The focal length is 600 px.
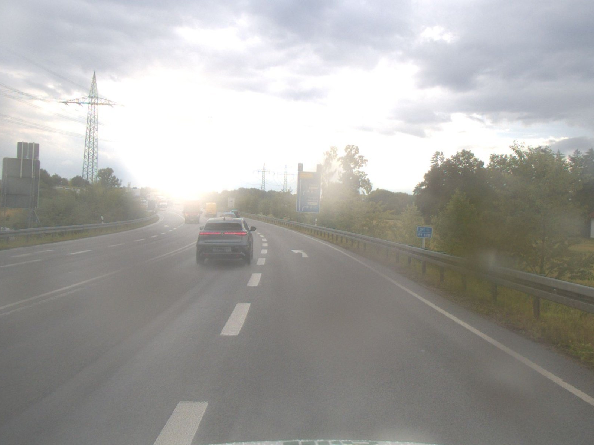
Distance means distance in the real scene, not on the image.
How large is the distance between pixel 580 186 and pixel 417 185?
32.5ft

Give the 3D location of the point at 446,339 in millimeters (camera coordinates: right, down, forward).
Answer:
(1926, 1437, 7748)

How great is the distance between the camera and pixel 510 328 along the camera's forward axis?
839 cm

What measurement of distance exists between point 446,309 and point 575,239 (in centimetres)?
1772

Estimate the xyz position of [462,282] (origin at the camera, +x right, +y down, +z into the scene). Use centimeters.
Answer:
(416, 143, 1507)

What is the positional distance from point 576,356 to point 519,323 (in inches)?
75.2

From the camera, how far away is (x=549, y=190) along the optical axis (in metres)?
24.9

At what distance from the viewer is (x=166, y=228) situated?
59.3 feet

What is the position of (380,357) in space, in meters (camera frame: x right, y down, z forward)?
(0.94, 1.44, 6.71)

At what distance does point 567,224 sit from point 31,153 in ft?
96.0

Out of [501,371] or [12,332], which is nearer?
[501,371]

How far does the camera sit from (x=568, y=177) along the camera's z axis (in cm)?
2432

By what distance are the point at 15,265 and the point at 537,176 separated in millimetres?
20040

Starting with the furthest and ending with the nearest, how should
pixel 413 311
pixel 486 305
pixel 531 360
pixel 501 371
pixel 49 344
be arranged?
1. pixel 486 305
2. pixel 413 311
3. pixel 49 344
4. pixel 531 360
5. pixel 501 371

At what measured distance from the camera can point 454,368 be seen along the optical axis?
20.6 ft

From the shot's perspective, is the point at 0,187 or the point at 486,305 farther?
the point at 0,187

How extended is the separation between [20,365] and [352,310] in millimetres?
5398

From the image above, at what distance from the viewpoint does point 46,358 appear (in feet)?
22.1

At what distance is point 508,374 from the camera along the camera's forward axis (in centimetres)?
591

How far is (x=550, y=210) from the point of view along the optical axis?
966 inches

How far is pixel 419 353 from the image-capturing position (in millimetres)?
6942

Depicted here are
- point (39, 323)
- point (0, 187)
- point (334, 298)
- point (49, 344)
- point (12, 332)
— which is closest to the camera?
point (49, 344)

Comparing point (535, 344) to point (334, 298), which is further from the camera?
point (334, 298)
